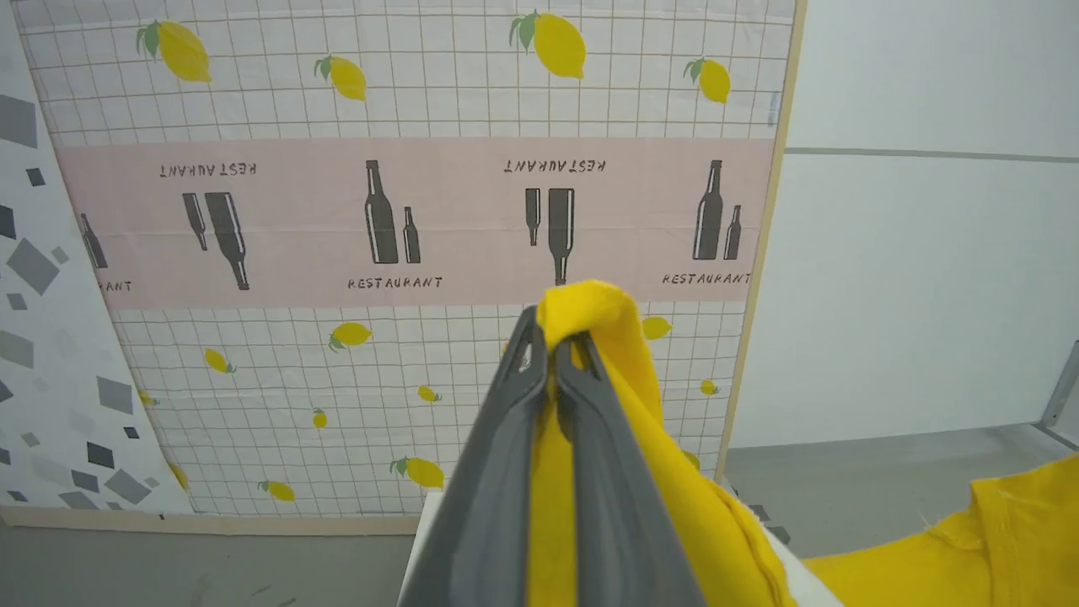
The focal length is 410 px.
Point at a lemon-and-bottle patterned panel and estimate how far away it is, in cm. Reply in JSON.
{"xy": [405, 212], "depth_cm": 71.2}
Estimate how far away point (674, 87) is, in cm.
66.7
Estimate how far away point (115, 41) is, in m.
0.59
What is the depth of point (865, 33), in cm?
80.6
